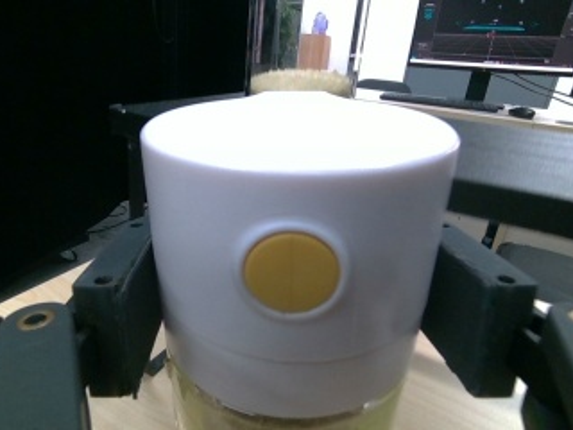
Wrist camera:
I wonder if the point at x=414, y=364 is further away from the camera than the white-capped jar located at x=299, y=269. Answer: yep
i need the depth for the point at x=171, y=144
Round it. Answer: I'd say 6cm.
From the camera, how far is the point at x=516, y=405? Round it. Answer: 34cm.
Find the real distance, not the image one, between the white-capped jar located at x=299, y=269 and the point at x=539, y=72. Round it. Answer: Looks like 188cm.
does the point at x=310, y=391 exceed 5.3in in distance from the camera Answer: nope
